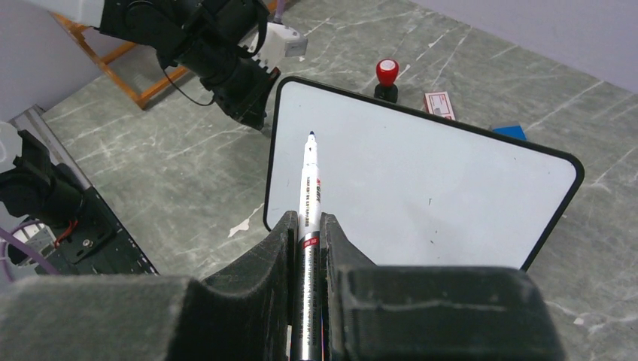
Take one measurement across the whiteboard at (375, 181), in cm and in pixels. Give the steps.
Physical size ≈ 29.6 cm
Opposite edges: (271, 152), (550, 230)
Apparent size = √((550 − 271)² + (230 − 152)²) = 290 px
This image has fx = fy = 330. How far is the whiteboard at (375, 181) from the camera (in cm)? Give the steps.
Depth = focal length × physical size / apparent size = 330 × 29.6 / 290 = 33.7 cm
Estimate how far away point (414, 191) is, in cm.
33.5
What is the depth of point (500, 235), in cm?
31.7
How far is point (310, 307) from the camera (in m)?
0.112
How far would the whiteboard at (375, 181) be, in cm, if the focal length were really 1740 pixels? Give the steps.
Depth = focal length × physical size / apparent size = 1740 × 29.6 / 290 = 177.6 cm
